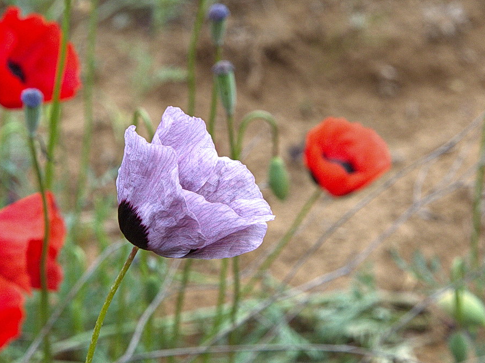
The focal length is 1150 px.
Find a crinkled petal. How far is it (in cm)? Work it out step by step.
Pixel: (155, 199)
Edge pixels: (128, 128), (177, 257)
Span in pixels = sqrt((177 - 128)^2 + (257 - 128)^2) = 138 px
Real span: about 4.7 cm
Depth = focal length * real span / span in pixels = 1150 * 4.7 / 138 = 39.2 cm
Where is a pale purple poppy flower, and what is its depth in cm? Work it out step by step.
Pixel: (187, 193)
Edge pixels: (125, 140), (255, 248)
Span in pixels = sqrt((255 - 125)^2 + (248 - 140)^2) = 169 px
Real span: about 5.8 cm
Depth = focal length * real span / span in pixels = 1150 * 5.8 / 169 = 39.5 cm
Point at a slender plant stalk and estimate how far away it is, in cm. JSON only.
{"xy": [42, 304], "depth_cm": 52.1}
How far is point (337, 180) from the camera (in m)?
0.588
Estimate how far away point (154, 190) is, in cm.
39.2
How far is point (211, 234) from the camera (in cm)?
39.2
